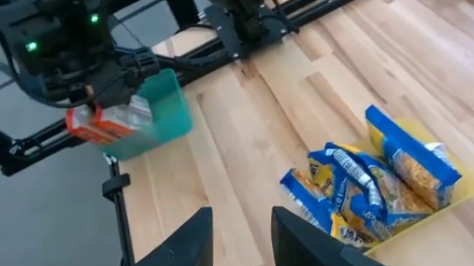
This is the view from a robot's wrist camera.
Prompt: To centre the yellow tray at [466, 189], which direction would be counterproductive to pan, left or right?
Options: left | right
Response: left

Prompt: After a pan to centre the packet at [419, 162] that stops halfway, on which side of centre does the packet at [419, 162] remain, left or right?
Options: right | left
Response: right

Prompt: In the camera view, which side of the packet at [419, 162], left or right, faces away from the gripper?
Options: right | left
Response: right

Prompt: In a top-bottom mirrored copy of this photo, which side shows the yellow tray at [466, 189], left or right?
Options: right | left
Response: right

